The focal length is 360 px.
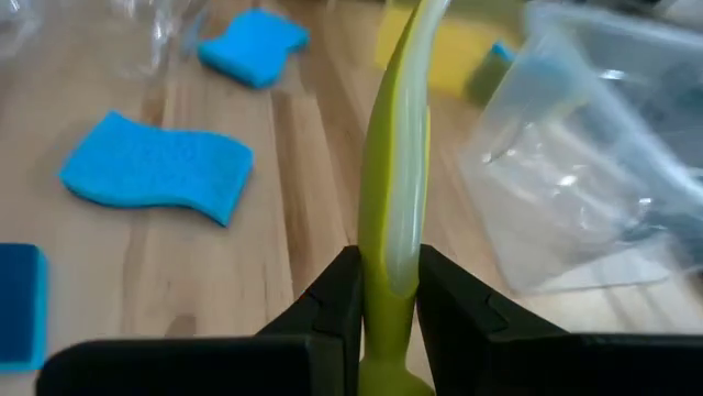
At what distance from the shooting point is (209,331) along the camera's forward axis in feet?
0.67

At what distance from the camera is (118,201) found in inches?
8.79

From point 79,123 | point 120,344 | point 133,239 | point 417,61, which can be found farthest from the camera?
point 79,123

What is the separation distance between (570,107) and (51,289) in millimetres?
326

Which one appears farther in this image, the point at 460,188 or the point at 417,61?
the point at 460,188

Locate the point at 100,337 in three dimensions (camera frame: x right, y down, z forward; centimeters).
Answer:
(-13.7, 7.4, 18.8)

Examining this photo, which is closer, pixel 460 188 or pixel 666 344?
pixel 666 344

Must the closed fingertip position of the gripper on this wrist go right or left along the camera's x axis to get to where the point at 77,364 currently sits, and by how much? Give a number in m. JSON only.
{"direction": "left", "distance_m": 0.038}

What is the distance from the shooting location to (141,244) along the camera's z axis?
0.22m

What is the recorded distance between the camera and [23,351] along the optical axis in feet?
0.54

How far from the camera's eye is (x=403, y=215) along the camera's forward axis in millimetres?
91

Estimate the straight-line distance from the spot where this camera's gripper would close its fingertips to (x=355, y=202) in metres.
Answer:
0.18

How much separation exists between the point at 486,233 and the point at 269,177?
0.619 feet

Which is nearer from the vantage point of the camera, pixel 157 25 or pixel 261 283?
pixel 261 283

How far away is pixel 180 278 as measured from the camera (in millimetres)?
217

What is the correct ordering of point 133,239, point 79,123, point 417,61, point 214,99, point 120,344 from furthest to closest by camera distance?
point 214,99, point 79,123, point 133,239, point 417,61, point 120,344

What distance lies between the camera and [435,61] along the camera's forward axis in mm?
394

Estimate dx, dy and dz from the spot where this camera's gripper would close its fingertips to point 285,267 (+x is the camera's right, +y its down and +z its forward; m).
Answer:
(-0.060, 0.028, 0.131)

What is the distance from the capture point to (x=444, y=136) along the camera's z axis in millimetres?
373

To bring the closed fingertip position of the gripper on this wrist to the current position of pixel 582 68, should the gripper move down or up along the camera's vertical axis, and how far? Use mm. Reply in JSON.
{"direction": "up", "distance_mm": 94}

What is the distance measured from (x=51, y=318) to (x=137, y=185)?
0.279 feet

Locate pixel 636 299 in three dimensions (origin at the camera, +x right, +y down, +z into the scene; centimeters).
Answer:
(24.8, 9.1, 31.5)

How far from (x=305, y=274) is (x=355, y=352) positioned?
0.563 feet

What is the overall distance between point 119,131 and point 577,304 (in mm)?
374

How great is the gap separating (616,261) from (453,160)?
0.18 m

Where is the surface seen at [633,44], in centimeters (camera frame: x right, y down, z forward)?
(22.0, -12.2, 28.2)

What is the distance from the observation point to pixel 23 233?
0.21 meters
